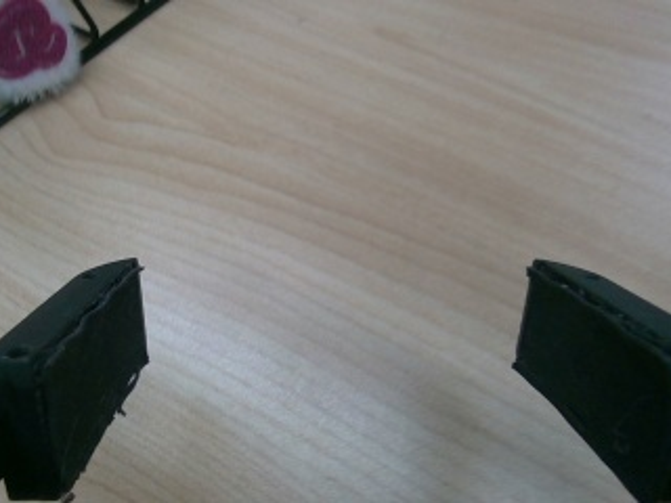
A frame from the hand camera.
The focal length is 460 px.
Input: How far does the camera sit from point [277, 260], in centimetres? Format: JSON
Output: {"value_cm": 15.0}
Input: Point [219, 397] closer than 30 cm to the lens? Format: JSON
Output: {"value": true}
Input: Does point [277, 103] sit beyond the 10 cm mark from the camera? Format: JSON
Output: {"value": true}
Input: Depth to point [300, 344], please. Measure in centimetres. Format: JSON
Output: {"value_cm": 13.6}
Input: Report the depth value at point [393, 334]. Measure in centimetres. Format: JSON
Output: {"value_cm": 14.0}
